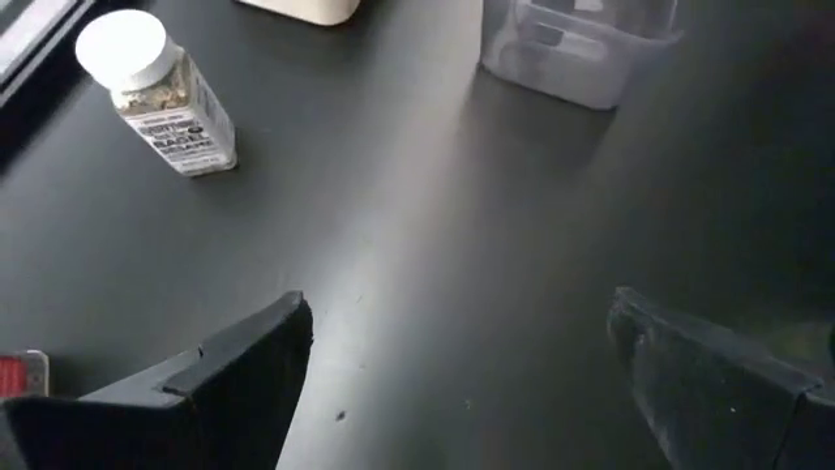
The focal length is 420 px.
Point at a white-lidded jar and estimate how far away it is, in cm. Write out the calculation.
Location: (166, 103)
Endpoints: (126, 121), (196, 68)
Span in the image = √((196 - 126)² + (121 - 68)²) = 88 px
True span ≈ 5.6 cm
Distance = focal length · true span / span in the image = 420 · 5.6 / 88 = 26.7 cm
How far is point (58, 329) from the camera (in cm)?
30.1
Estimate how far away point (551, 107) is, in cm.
38.3
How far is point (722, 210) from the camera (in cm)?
35.8
